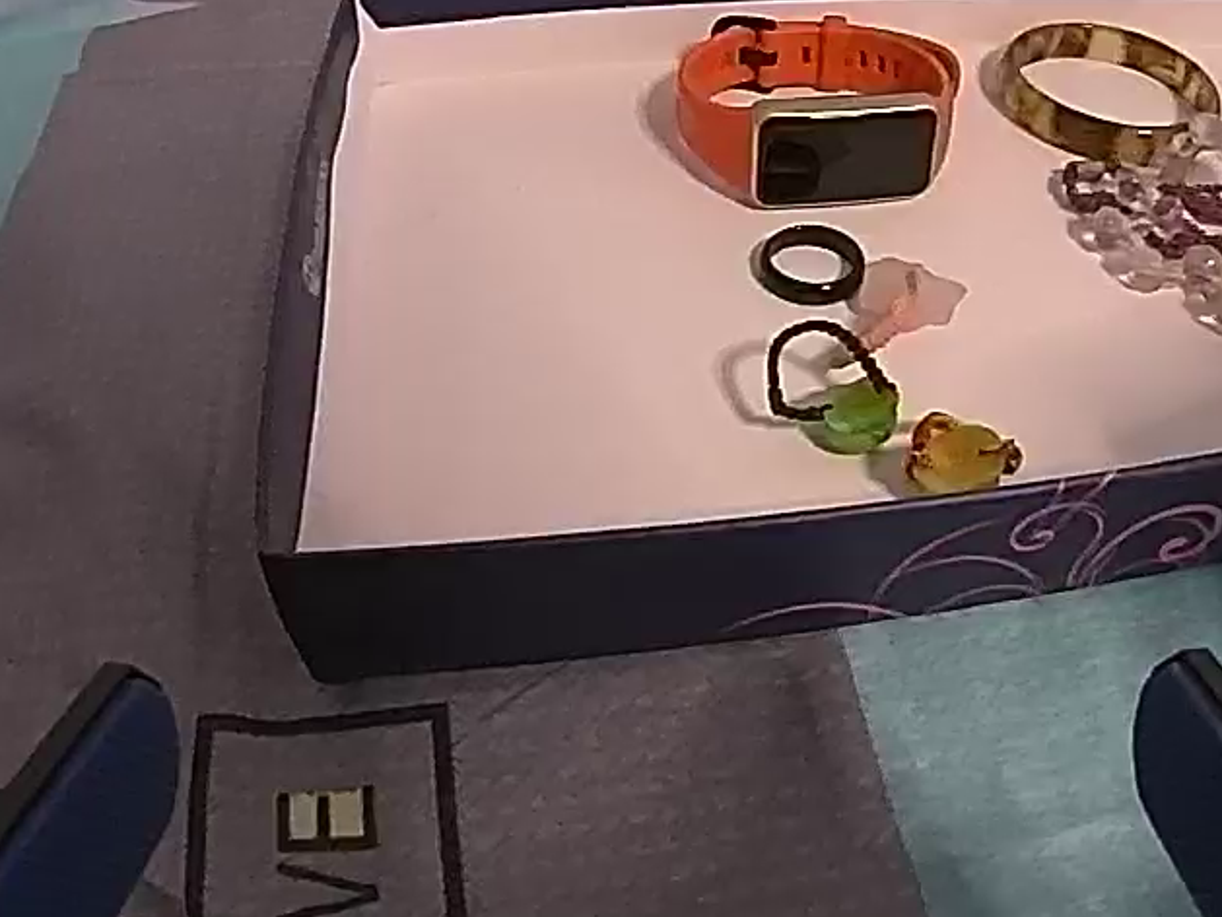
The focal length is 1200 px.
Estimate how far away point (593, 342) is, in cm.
23.6
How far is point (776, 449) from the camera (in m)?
0.214
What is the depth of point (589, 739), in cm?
17.3
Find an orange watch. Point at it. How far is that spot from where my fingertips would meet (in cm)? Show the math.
Where the fingertips would meet: at (649, 644), depth ≈ 13.1 cm
Orange watch: at (861, 135), depth ≈ 25.8 cm
Forward = object depth - fingertip depth = 25.8 - 13.1 = 12.7 cm
Right of the fingertips ≈ 4.6 cm
Down from the fingertips ≈ -7.8 cm
Total distance = √(forward² + right² + down²) = √(12.7² + 4.6² + (-7.8)²) = 15.6 cm
